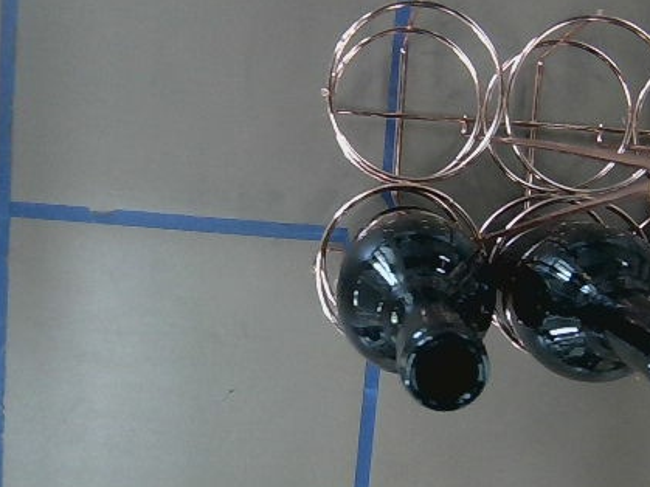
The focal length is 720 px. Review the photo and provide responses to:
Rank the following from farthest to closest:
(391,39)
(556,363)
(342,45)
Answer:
1. (391,39)
2. (342,45)
3. (556,363)

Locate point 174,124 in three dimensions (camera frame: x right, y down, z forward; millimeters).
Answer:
(-95, -75, 473)

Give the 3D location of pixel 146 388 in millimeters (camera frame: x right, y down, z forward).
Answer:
(-118, 97, 486)

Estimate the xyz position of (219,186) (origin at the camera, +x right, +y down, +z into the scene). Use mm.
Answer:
(-67, -36, 475)

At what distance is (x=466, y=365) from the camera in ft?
0.72

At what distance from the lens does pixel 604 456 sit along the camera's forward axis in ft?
1.57

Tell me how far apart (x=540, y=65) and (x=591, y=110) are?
0.04 meters

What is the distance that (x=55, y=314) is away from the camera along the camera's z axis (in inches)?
19.09

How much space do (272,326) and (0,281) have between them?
0.579ft

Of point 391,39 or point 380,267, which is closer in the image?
point 380,267

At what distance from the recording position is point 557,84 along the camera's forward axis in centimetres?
46.3

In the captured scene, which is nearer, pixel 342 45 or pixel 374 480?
pixel 342 45

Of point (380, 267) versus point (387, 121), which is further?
point (387, 121)

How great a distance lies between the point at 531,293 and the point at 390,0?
23.4 centimetres

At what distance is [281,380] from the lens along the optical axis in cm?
48.2

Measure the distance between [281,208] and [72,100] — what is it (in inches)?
5.76

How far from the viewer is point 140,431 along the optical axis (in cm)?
48.8

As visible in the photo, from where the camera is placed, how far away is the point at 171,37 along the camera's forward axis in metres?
0.47

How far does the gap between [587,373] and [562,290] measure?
0.04 meters

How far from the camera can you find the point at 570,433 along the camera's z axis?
0.48 meters

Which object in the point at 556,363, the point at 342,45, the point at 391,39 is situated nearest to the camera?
the point at 556,363

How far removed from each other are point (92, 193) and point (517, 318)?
0.29 metres

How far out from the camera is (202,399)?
48.5 centimetres
